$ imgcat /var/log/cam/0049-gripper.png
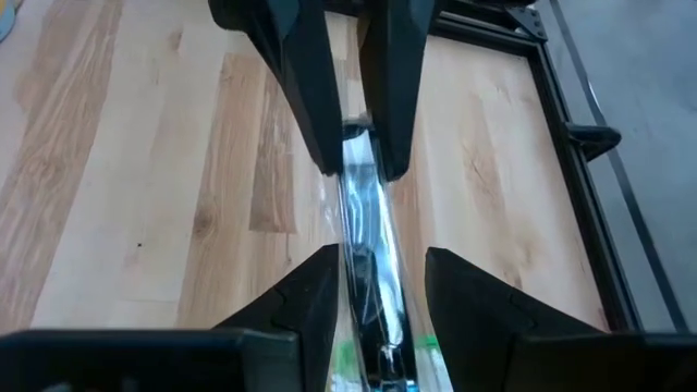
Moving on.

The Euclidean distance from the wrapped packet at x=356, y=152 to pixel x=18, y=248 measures 283 mm.
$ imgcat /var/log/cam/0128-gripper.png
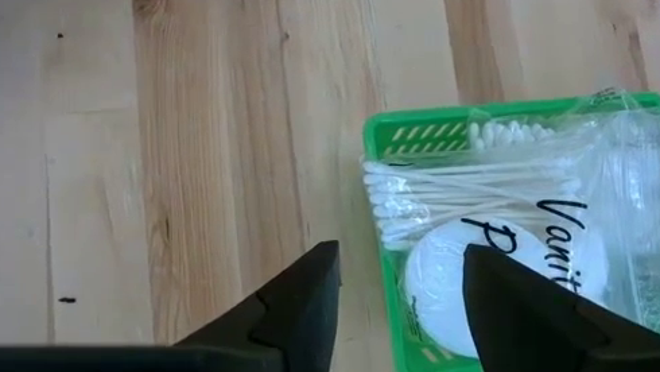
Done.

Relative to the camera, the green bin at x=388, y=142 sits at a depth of 189 mm.
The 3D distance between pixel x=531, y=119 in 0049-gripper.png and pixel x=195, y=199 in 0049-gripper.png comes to 411 mm.
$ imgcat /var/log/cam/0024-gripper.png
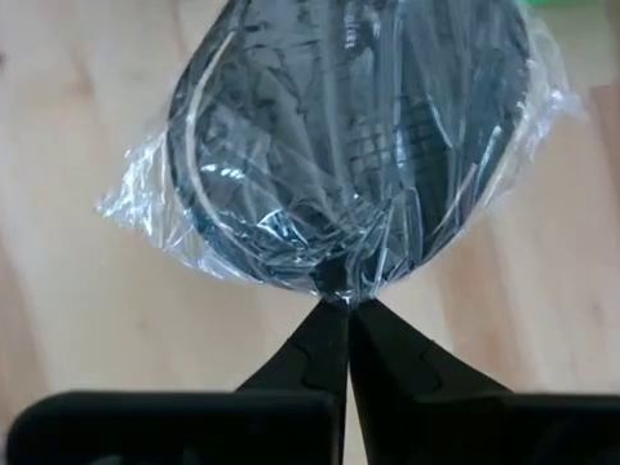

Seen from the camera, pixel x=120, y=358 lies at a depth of 183 mm.
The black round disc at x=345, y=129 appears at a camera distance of 96 mm.
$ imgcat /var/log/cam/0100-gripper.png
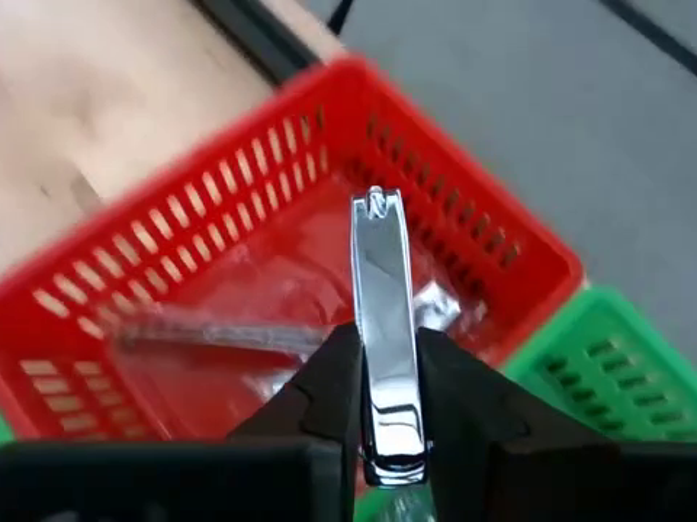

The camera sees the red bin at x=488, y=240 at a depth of 168 mm.
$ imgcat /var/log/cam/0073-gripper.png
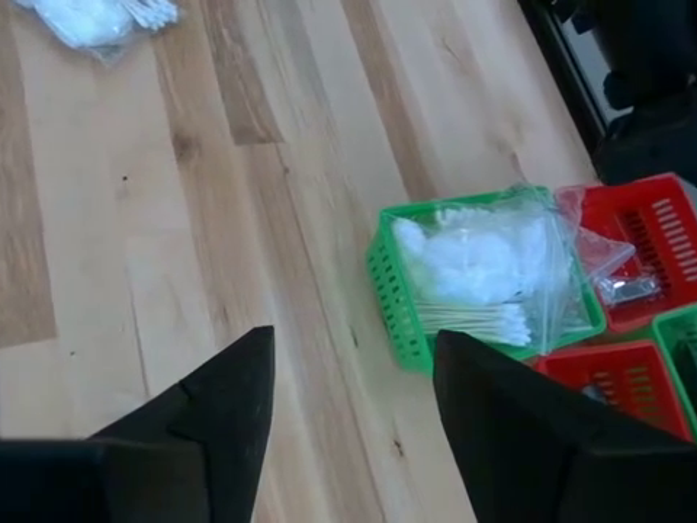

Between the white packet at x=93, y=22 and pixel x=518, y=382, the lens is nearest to pixel x=518, y=382.
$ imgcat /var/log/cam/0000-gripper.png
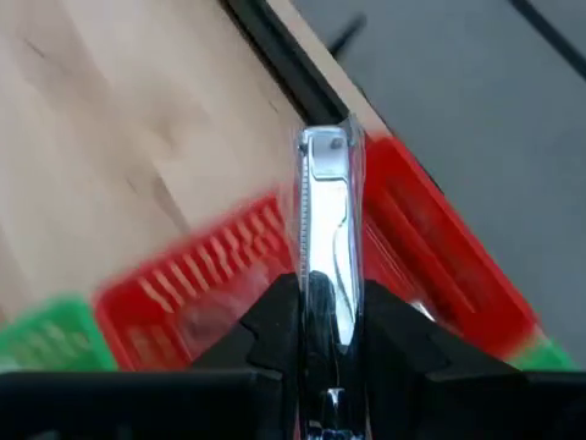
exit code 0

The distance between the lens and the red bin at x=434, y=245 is 198 mm.
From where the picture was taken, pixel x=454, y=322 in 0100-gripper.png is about 180 mm away.
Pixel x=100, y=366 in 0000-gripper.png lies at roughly 148 mm from the camera.
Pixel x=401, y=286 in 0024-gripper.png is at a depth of 206 mm.
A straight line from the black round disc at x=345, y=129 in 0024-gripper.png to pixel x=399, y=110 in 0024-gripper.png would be 13 mm long.
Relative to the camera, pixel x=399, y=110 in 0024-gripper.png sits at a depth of 96 mm.
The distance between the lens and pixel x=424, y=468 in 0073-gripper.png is 319 mm.
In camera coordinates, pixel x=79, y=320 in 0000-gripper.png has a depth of 152 mm.
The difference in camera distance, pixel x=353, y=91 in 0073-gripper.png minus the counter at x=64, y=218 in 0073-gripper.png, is 125 mm.
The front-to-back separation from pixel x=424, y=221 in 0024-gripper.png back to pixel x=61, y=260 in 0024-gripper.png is 83 mm.
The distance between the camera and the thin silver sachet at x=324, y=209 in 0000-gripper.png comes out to 90 mm.
